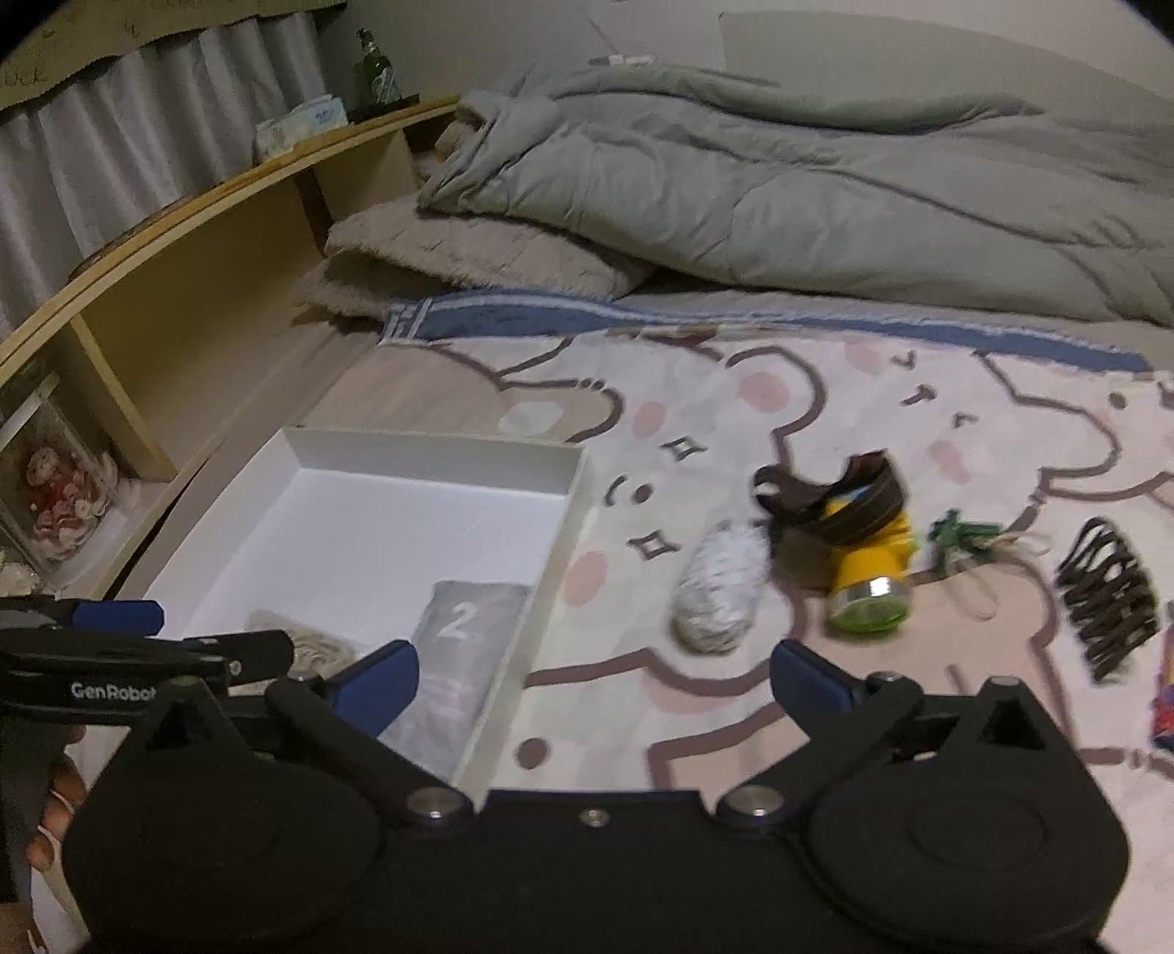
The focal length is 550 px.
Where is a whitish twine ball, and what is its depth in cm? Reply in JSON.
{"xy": [723, 591], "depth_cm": 29.8}
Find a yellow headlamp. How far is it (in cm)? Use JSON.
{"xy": [866, 569], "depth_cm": 28.2}
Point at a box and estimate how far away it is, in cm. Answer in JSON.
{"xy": [434, 445], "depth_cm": 43.9}
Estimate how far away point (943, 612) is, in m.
0.288
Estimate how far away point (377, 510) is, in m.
0.449
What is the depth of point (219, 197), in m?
0.509
